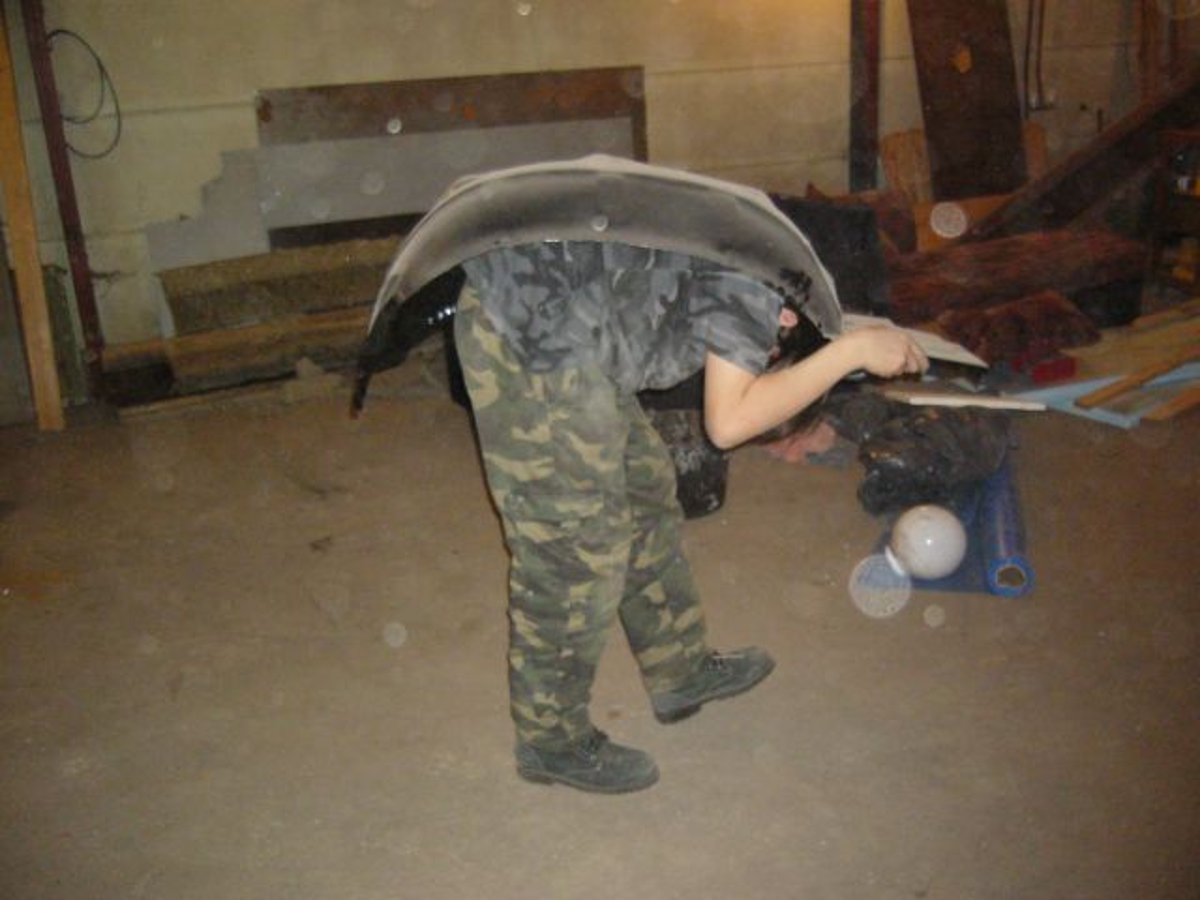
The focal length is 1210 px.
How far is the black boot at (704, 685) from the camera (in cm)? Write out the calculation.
Endpoints: (652, 706), (771, 655)
Actual span ≈ 28.7 cm
Span in the image = √((771 - 652)² + (706 - 655)²) = 129 px
Distance from the camera = focal length × actual span / span in the image = 1210 × 28.7 / 129 = 269.2 cm
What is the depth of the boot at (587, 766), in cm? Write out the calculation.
Endpoints: (515, 763), (657, 764)
Actual span ≈ 28.6 cm
Span in the image = √((657 - 515)² + (764 - 763)²) = 142 px
Distance from the camera = focal length × actual span / span in the image = 1210 × 28.6 / 142 = 243.7 cm
